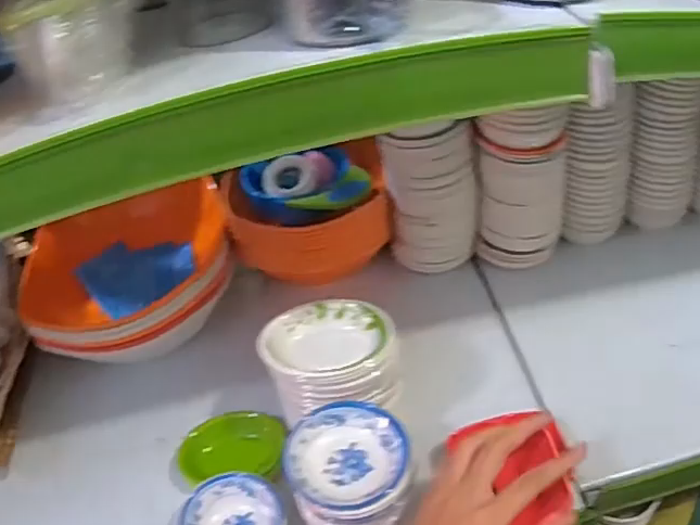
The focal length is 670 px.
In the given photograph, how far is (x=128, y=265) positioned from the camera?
0.722 metres

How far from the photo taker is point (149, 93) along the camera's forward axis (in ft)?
1.149

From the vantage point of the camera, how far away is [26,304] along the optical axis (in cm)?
64.4

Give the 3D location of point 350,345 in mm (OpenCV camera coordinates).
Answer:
(1, 62, 504)

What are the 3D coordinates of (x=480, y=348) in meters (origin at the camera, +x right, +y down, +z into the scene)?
(0.129, 0.084, 0.651)

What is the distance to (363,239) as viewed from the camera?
2.246 ft

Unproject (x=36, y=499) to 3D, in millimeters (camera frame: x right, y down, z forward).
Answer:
(-311, 220, 572)

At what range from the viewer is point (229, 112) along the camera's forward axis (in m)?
0.329

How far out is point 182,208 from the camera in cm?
72.0

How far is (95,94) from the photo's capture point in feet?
1.165

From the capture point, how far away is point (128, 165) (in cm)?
33.3

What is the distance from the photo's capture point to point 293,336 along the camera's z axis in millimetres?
512
